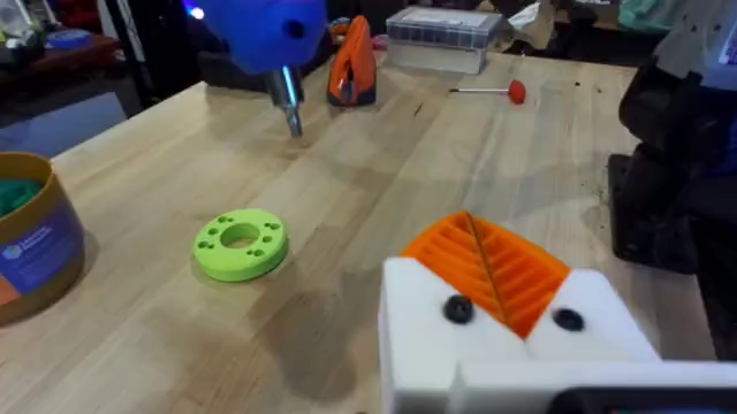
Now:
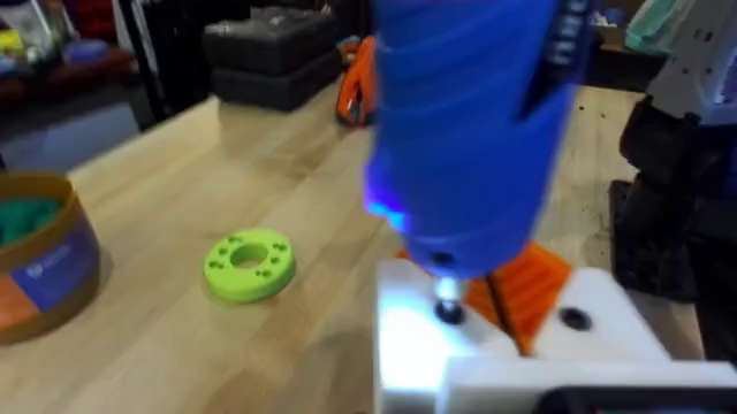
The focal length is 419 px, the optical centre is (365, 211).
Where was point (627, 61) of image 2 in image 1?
[620, 40]
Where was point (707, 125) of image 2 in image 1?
[708, 87]
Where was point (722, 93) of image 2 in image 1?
[727, 54]
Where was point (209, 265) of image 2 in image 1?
[198, 245]
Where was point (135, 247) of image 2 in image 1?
[121, 230]
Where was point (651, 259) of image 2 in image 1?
[652, 230]
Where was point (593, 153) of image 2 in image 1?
[590, 129]
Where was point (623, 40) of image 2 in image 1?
[616, 18]
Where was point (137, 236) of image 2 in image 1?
[123, 218]
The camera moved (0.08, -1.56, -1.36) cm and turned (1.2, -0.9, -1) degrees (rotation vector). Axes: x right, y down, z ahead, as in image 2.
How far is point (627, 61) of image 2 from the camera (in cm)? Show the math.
Match in image 1: (620, 40)
Lens distortion: small
Without the rotation = (620, 40) rotated by (-1.2, 0.9, 1) degrees = (630, 53)
Parallax in y = 53 - 61 = -8 px, too small to triangulate
Estimated depth ≈ 122.5 cm
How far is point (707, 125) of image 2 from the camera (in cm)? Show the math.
Match in image 1: (708, 87)
Lens distortion: small
Without the rotation = (708, 87) rotated by (-1.2, 0.9, 1) degrees = (719, 101)
Parallax in y = 101 - 125 = -24 px
Pixels from centre = 101 - 211 = -110 px
Depth = (focal length × move down - pixels from centre × move ahead) / parallax = (419 × (-1.56) - (-110) × (-1.36)) / (-24) = (-653.64 - 149.6) / (-24) = -803.24 / (-24) = 33.5 cm
